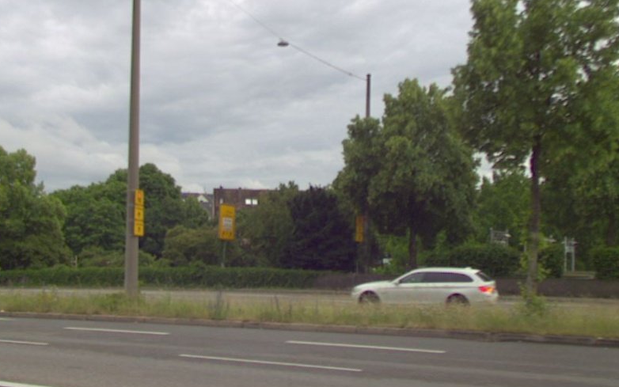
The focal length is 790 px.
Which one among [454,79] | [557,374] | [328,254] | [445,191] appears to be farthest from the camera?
[328,254]

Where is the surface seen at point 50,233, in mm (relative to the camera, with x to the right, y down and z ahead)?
(-17643, 2583, 52145)

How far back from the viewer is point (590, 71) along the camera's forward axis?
760 inches

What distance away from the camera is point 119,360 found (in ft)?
37.9

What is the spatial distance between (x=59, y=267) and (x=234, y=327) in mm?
36241

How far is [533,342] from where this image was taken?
16.6m

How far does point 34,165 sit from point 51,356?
45513 millimetres

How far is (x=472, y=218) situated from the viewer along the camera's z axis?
41.7 meters

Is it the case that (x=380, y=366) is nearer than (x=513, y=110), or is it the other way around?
(x=380, y=366)

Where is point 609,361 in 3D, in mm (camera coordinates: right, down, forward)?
(4598, 2533, 12637)

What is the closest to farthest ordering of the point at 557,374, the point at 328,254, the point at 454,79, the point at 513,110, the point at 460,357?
the point at 557,374, the point at 460,357, the point at 513,110, the point at 454,79, the point at 328,254

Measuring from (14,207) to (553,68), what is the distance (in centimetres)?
4274

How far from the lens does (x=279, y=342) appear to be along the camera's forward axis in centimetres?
1569

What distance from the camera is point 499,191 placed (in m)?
74.7

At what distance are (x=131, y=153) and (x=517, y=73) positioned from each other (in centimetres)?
1122

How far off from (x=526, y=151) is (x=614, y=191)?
803 inches

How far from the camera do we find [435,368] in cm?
1142

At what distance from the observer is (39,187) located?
5453cm

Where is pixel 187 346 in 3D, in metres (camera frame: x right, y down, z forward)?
(-2.24, 2.73, 14.25)

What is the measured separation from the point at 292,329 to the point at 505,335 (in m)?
4.91

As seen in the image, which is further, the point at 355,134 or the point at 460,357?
the point at 355,134

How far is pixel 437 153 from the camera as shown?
44.4 metres

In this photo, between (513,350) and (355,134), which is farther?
(355,134)
